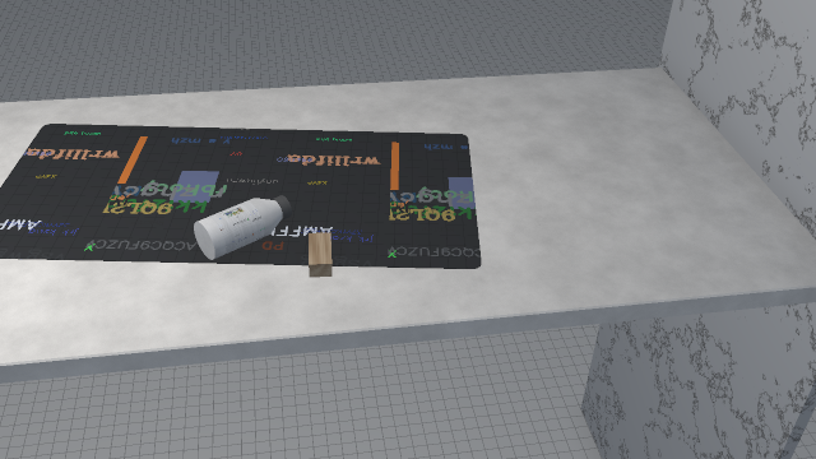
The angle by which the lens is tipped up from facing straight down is 53 degrees.
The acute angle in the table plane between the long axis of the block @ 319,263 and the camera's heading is 7 degrees.
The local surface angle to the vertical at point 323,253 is 90 degrees.
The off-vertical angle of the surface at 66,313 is 90 degrees.
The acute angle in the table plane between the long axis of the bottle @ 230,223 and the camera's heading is 49 degrees.
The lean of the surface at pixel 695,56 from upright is 0 degrees.
